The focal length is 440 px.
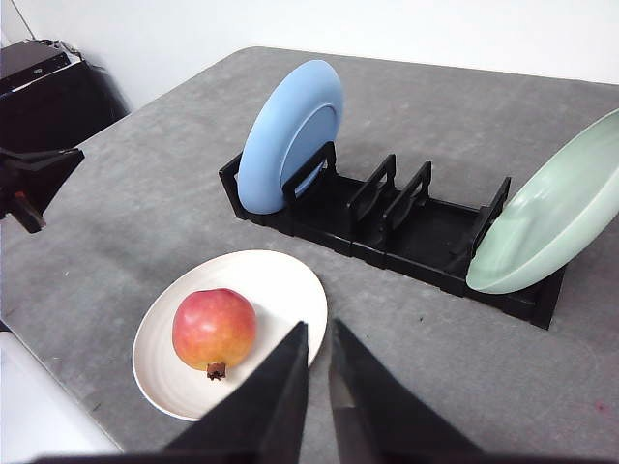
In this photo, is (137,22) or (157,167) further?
(137,22)

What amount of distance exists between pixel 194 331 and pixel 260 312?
0.091 meters

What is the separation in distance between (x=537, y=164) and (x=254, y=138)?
1.227 ft

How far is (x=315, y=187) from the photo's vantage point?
0.584m

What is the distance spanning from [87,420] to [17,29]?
212.4 centimetres

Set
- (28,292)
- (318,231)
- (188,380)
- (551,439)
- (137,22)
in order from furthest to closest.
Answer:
(137,22) → (28,292) → (318,231) → (188,380) → (551,439)

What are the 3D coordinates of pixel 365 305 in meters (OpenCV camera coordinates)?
(0.050, 0.079, 0.461)

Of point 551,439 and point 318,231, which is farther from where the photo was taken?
point 318,231

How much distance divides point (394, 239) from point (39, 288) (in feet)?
1.513

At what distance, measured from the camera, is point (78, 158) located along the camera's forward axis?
45.0cm

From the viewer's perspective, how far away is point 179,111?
2.938ft

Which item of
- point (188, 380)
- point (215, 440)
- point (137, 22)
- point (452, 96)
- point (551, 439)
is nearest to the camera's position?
point (215, 440)

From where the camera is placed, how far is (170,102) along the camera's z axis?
93.2 cm

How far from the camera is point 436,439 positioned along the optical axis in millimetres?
70

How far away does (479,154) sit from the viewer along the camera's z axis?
0.611 metres

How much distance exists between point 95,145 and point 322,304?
64.0cm

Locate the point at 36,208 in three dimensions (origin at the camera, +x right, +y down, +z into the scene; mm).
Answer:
(-276, -22, 431)

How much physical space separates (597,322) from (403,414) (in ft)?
1.335

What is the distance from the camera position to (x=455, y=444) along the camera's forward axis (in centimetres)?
6.9

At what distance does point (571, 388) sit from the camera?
36.3 cm

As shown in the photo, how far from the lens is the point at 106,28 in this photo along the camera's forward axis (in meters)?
1.453

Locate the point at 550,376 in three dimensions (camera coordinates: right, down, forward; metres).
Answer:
(0.197, 0.124, 0.373)

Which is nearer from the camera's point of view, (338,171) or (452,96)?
(338,171)
